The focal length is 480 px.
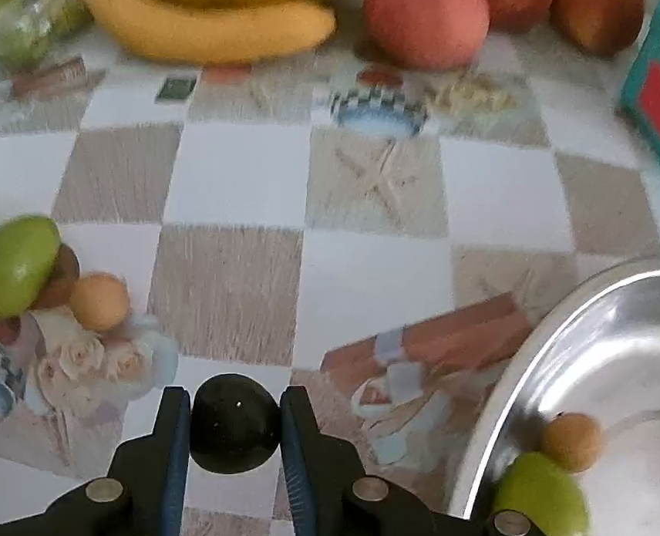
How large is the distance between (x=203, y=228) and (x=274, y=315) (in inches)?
2.07

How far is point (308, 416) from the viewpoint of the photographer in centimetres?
10.5

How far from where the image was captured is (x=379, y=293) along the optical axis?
19.7 centimetres

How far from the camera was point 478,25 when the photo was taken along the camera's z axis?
0.223m

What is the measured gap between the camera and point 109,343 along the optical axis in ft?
0.609

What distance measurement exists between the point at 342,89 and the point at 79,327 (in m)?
0.182

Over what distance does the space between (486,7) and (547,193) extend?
105 millimetres

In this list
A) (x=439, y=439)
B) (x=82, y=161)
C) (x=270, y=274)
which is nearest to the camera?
(x=439, y=439)

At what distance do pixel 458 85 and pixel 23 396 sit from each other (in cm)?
27.7

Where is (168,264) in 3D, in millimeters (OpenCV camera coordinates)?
(-71, -1, 201)

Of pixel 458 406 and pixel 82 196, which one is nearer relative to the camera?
pixel 458 406

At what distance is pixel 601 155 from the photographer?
23.6 centimetres

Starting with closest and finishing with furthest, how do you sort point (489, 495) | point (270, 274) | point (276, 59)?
1. point (489, 495)
2. point (270, 274)
3. point (276, 59)

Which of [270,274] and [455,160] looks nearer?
[270,274]

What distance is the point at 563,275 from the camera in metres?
0.204

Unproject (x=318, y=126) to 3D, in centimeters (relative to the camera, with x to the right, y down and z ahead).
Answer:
(-0.4, -7.2, 23.3)

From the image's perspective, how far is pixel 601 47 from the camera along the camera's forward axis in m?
0.266

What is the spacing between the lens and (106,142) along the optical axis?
22.9cm

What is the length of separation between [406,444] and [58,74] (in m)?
0.302

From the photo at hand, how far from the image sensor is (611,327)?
18.0cm

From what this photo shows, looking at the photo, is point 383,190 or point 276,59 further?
point 276,59

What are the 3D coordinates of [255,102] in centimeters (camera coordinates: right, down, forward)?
(-3.7, -8.8, 24.0)
